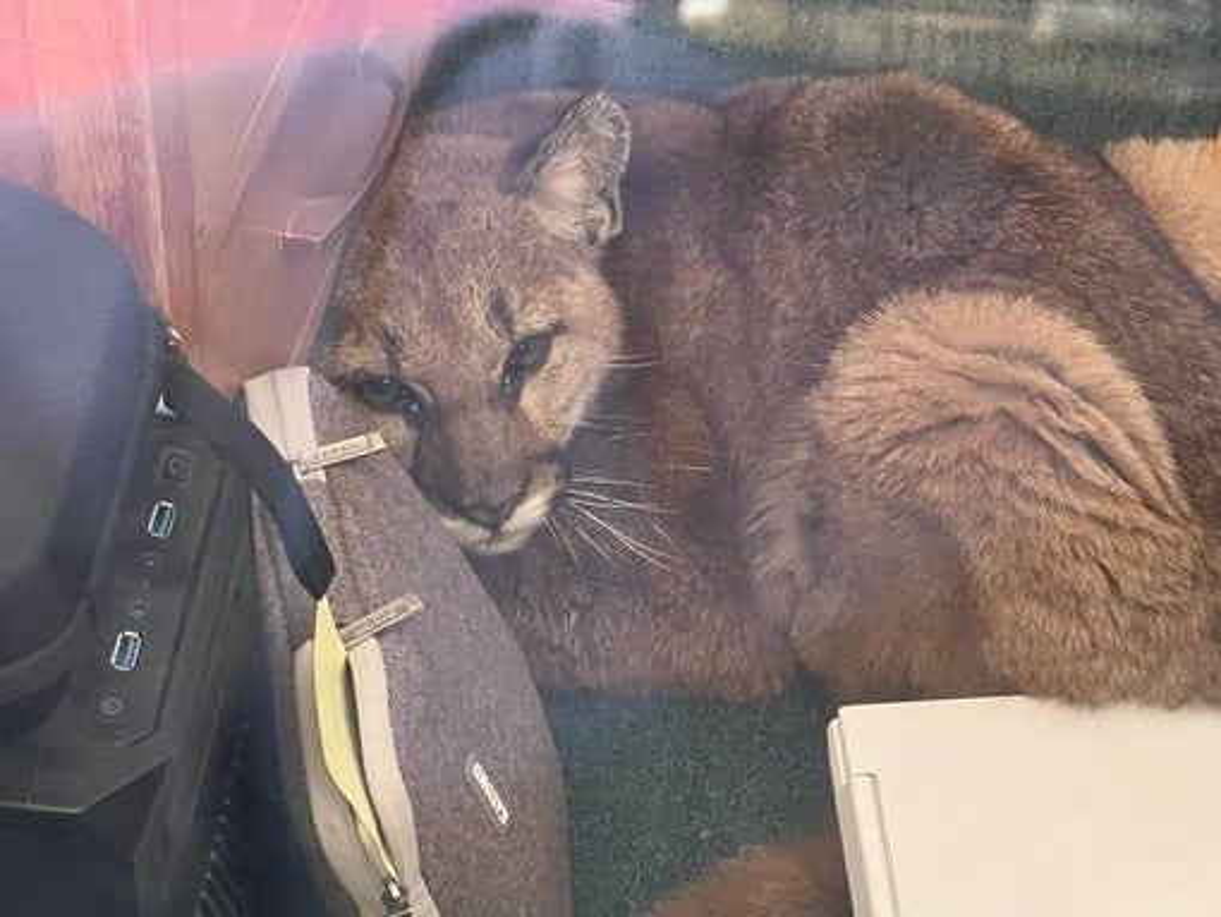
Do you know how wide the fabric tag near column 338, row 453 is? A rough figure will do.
0.01 meters.
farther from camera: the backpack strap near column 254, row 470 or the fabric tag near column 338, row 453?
The fabric tag.
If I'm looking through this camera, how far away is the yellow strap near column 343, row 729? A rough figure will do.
1.08 meters.
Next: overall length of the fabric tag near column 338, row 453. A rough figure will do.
0.04 meters.
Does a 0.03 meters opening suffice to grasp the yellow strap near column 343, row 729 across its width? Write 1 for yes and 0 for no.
1
